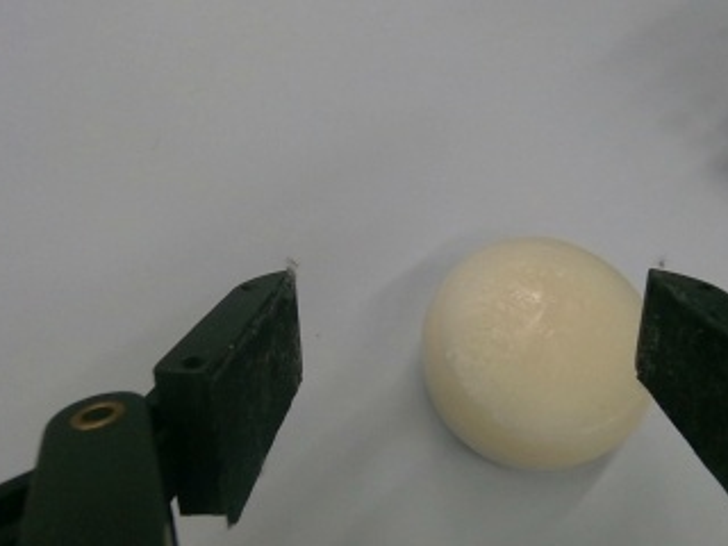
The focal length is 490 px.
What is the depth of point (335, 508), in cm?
13.8
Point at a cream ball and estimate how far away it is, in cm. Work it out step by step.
Location: (538, 394)
Opposite edges: (535, 240), (535, 467)
Size in the image = 467 − 240 = 227 px
Real size ≈ 6.3 cm
Distance = focal length × real size ÷ size in the image = 490 × 6.3 ÷ 227 = 13.6 cm
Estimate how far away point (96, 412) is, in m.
0.07
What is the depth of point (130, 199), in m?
0.19
